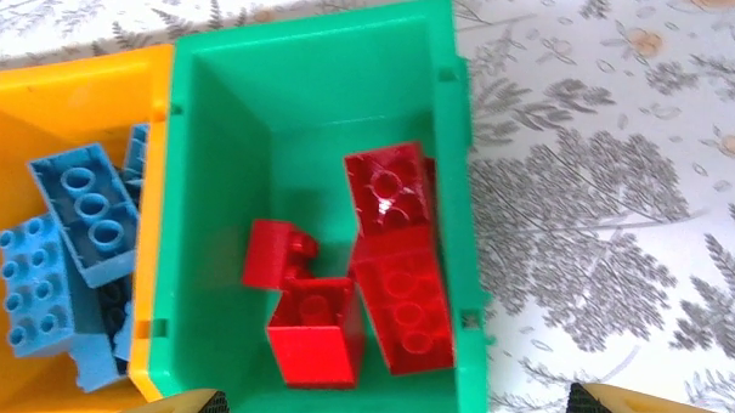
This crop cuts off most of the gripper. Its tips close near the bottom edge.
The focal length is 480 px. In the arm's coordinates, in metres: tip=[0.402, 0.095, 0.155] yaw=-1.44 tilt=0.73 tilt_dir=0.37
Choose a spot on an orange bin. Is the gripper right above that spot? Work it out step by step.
Orange bin: at (57, 107)
Going straight down, the gripper lands at: (451, 381)
Offset right in the image ~ -0.181 m
Offset up in the image ~ 0.130 m
Image right, in the arm's axes = (cos(yaw), sin(yaw)) = (cos(-1.44), sin(-1.44)) = (0.130, -0.991)
Image up, in the arm's axes = (-sin(yaw), cos(yaw)) = (0.991, 0.130)
Move = offset right * image right + offset up * image up = -0.181 * (0.130, -0.991) + 0.130 * (0.991, 0.130) = (0.105, 0.196) m
Target = tip + move = (0.402, 0.095) + (0.105, 0.196) = (0.507, 0.291) m
Distance to move = sqrt(0.105**2 + 0.196**2) = 0.222 m
Lined up (within 0.02 m)? 0.222 >= 0.02, so no
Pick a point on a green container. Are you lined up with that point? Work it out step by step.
Green container: at (280, 100)
Going straight down, the gripper lands at: (451, 381)
Offset right in the image ~ -0.075 m
Offset up in the image ~ 0.132 m
Image right, in the arm's axes = (cos(yaw), sin(yaw)) = (cos(-1.44), sin(-1.44)) = (0.130, -0.991)
Image up, in the arm's axes = (-sin(yaw), cos(yaw)) = (0.991, 0.130)
Move = offset right * image right + offset up * image up = -0.075 * (0.130, -0.991) + 0.132 * (0.991, 0.130) = (0.121, 0.091) m
Target = tip + move = (0.402, 0.095) + (0.121, 0.091) = (0.523, 0.186) m
Distance to move = sqrt(0.121**2 + 0.091**2) = 0.151 m
Lined up (within 0.02 m)? 0.151 >= 0.02, so no
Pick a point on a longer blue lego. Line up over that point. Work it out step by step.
Longer blue lego: at (92, 209)
Going straight down, the gripper lands at: (451, 381)
Offset right in the image ~ -0.162 m
Offset up in the image ~ 0.079 m
Image right, in the arm's axes = (cos(yaw), sin(yaw)) = (cos(-1.44), sin(-1.44)) = (0.130, -0.991)
Image up, in the arm's axes = (-sin(yaw), cos(yaw)) = (0.991, 0.130)
Move = offset right * image right + offset up * image up = -0.162 * (0.130, -0.991) + 0.079 * (0.991, 0.130) = (0.057, 0.171) m
Target = tip + move = (0.402, 0.095) + (0.057, 0.171) = (0.459, 0.266) m
Distance to move = sqrt(0.057**2 + 0.171**2) = 0.180 m
Lined up already (within 0.02 m)? 0.180 >= 0.02, so no
